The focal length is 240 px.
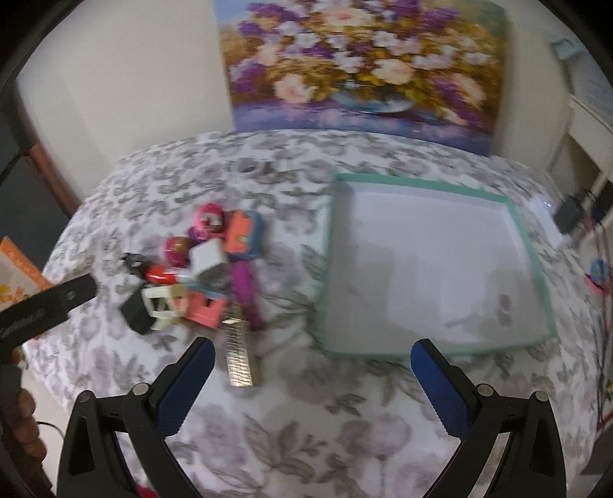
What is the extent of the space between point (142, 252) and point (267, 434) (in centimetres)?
31.3

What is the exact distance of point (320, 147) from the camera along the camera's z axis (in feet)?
1.30

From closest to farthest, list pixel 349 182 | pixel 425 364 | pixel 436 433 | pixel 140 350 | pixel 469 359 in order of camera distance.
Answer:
pixel 425 364, pixel 436 433, pixel 469 359, pixel 140 350, pixel 349 182

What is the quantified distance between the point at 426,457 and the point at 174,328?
0.30 meters

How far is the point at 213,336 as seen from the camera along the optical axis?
22.9cm

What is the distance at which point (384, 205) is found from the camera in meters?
0.30

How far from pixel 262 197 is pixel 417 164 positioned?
27.0 cm

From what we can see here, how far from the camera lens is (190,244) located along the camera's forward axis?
0.27 metres

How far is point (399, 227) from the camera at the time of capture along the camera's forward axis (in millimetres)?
281

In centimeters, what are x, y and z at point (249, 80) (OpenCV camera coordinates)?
(-12.9, -40.2, 36.7)

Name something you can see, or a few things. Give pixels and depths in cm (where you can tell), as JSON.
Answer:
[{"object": "gold ruler", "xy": [240, 352], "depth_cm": 20.3}, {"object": "green-rimmed tray", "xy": [532, 264]}]

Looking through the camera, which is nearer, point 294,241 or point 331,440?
point 331,440

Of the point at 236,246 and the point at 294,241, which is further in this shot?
the point at 294,241

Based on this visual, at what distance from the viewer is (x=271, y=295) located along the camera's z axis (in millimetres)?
251

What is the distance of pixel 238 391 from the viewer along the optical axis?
0.20 metres

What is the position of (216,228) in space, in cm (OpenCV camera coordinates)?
(-12.4, -5.5, 28.9)

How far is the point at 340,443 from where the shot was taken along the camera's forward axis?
168 millimetres

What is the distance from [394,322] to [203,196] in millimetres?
340
